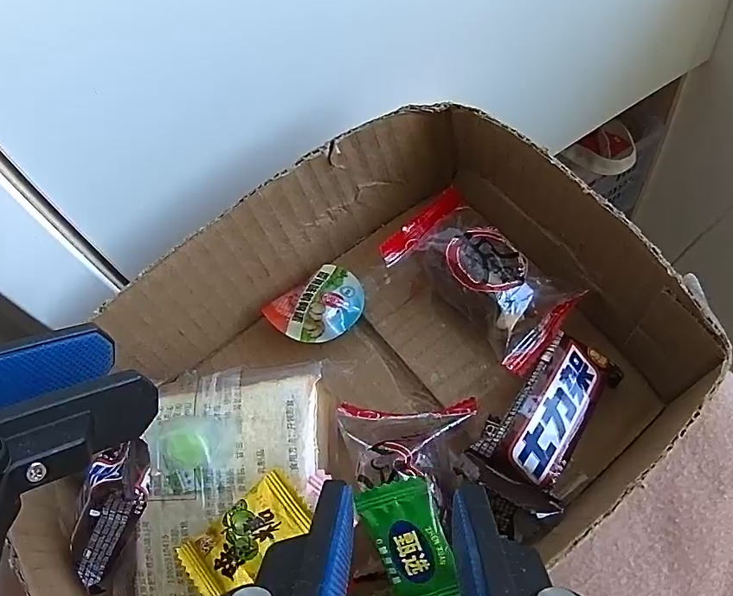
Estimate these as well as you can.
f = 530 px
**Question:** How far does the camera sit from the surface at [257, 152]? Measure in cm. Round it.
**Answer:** 26 cm

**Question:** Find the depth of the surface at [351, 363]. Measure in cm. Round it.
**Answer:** 24 cm

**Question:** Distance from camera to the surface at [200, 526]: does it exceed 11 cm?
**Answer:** Yes

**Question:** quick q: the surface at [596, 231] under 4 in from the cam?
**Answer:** No

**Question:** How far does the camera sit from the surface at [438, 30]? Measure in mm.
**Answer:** 269 mm

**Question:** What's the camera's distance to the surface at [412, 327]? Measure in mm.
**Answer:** 238 mm

